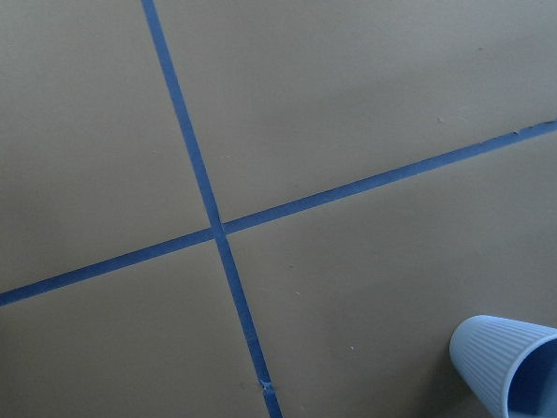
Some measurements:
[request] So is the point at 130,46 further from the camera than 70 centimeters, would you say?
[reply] No
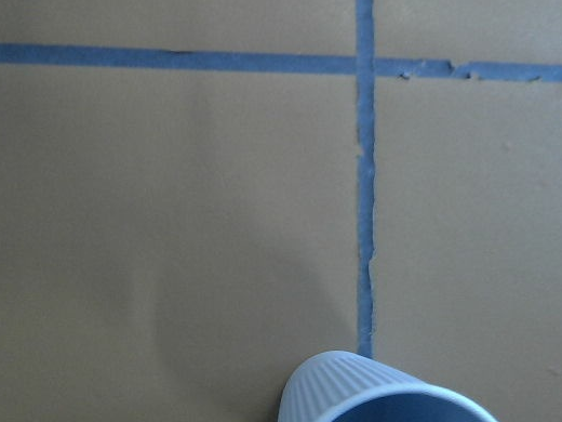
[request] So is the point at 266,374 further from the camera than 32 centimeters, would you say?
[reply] No
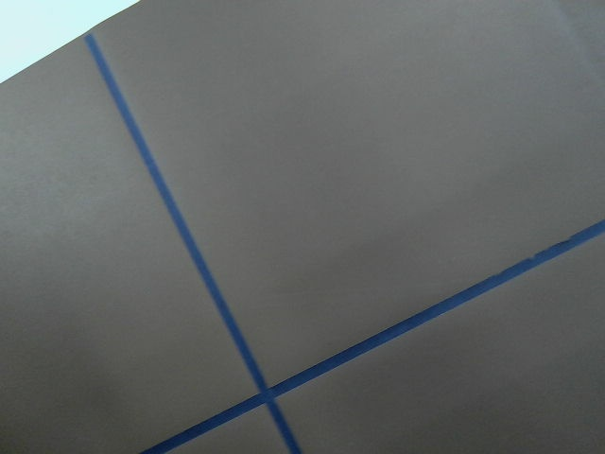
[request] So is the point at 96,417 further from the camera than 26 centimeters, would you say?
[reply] Yes
